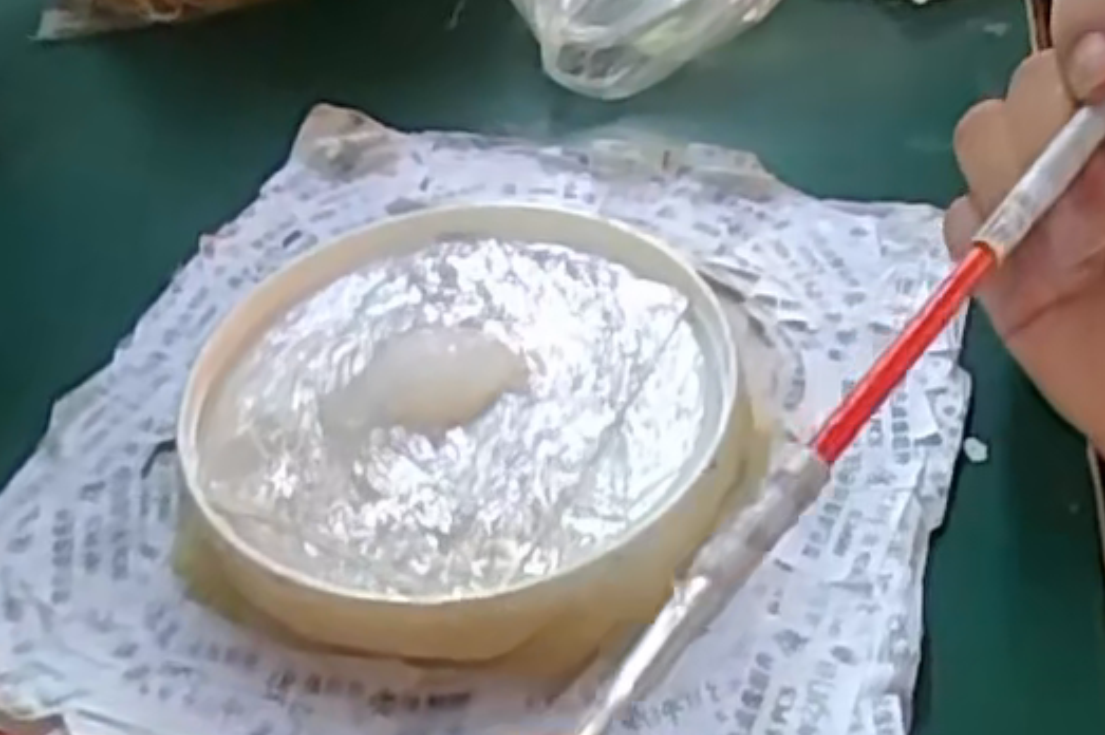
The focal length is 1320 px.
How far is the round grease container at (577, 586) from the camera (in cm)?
29.4
